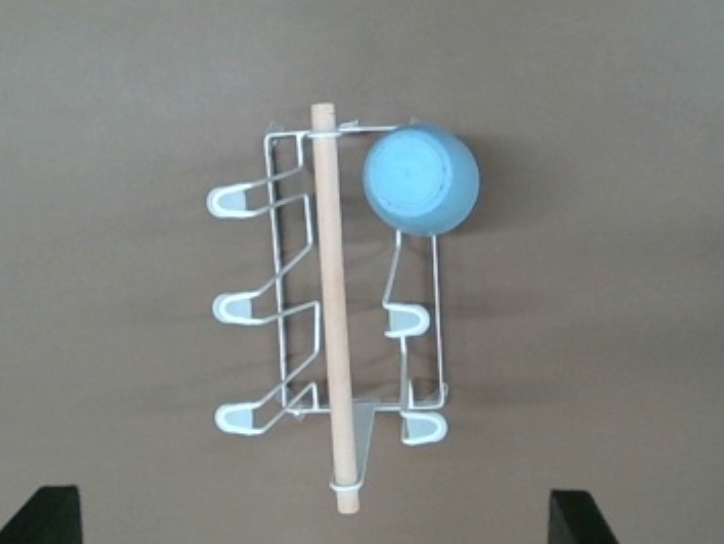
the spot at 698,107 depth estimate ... 0.605 metres
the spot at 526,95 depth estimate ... 0.613 metres
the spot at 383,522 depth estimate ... 0.683 metres
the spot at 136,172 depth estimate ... 0.647 metres
